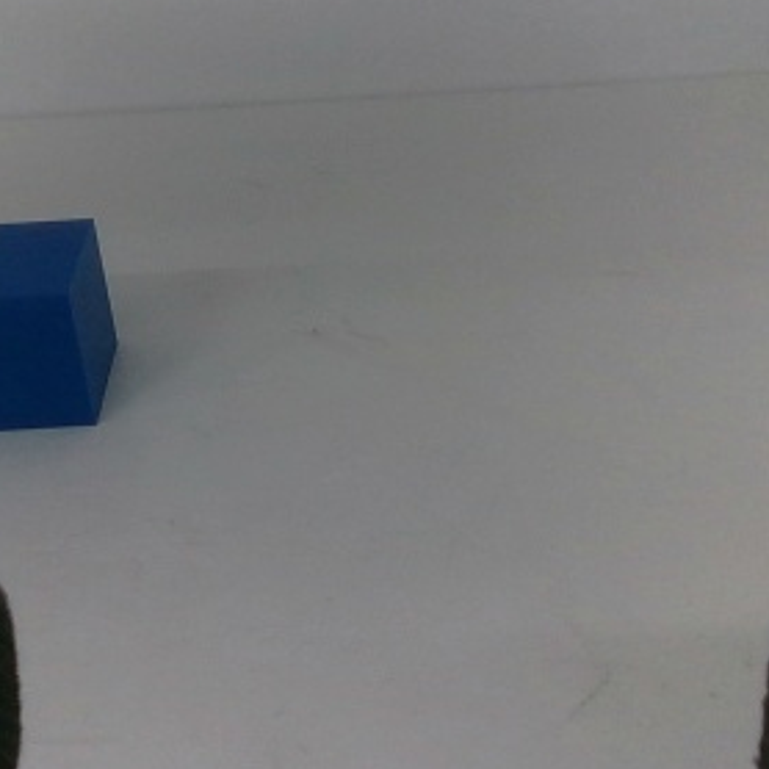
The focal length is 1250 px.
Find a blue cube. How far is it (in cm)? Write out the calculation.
Position in the image: (6, 302)
Edges: (3, 224), (16, 428)
Size in pixels = sqrt((16 - 3)^2 + (428 - 224)^2) = 204 px
Physical size ≈ 6.8 cm
Depth = focal length * physical size / size in pixels = 1250 * 6.8 / 204 = 41.7 cm
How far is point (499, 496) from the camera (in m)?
0.37
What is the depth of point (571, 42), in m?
0.64
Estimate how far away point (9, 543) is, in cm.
35.8
